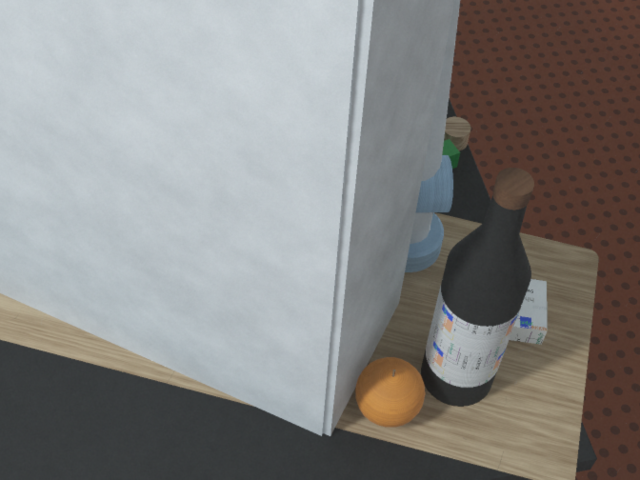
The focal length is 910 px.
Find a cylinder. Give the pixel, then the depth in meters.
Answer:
(457, 131), 1.134 meters

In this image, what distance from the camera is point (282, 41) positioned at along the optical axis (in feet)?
1.761

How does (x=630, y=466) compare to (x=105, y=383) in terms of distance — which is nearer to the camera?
(x=105, y=383)

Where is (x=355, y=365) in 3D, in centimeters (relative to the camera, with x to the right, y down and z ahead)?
(3.5, 12.2, 88.2)

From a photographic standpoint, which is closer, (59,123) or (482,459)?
(59,123)

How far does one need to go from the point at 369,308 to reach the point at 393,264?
0.061 metres

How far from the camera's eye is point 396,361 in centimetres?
88.5

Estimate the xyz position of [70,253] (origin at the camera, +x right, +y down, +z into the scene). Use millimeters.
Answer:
(-231, 13, 852)

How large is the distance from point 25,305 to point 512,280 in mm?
524

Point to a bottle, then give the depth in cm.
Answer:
(480, 298), 77.6 cm

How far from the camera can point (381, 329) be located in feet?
3.118

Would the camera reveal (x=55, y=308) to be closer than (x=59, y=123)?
No

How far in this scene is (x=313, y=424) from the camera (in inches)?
34.89

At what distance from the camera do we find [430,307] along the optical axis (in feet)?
3.273

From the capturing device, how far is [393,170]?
70.6 cm

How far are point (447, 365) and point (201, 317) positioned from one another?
240mm

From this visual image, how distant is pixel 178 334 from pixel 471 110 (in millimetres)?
1694

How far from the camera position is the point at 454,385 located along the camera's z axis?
0.891 m

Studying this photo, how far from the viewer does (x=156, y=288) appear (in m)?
0.826
